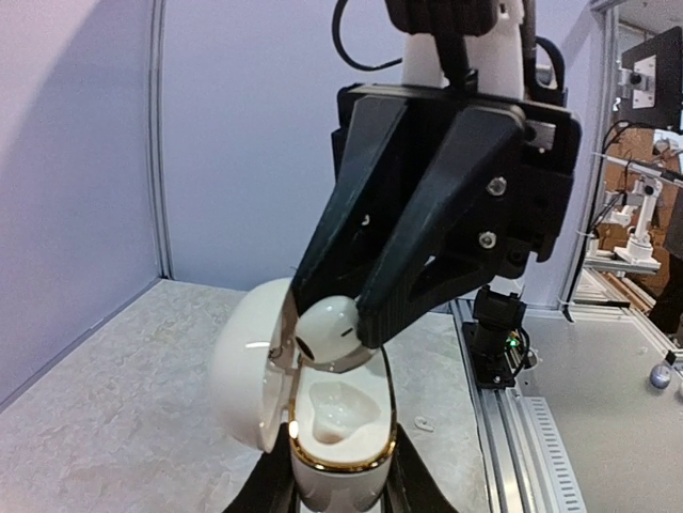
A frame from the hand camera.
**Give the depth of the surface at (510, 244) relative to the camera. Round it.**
13 cm.

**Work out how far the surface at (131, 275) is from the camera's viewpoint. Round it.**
77 cm.

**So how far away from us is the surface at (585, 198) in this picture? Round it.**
68 cm.

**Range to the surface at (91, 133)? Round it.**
58 cm.

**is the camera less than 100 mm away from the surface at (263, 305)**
Yes.

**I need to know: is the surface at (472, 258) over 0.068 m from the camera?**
Yes.

